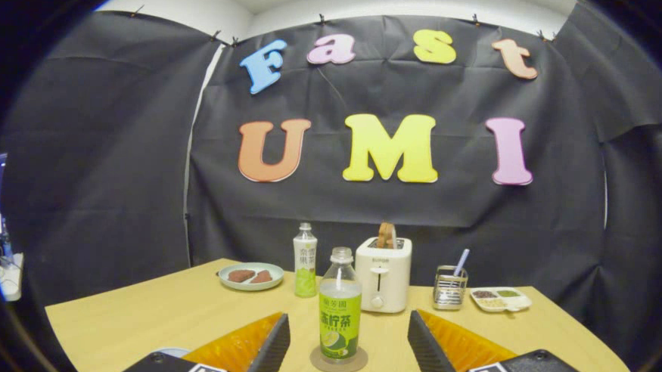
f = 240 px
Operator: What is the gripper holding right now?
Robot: The gripper doesn't appear to be holding anything; its jaws are open.
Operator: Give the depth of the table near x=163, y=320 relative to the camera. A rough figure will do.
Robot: about 32 cm
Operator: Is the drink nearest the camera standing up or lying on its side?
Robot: It is standing upright.
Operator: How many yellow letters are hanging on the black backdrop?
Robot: Two
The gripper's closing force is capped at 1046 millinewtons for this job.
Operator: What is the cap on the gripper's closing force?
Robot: 1046 millinewtons
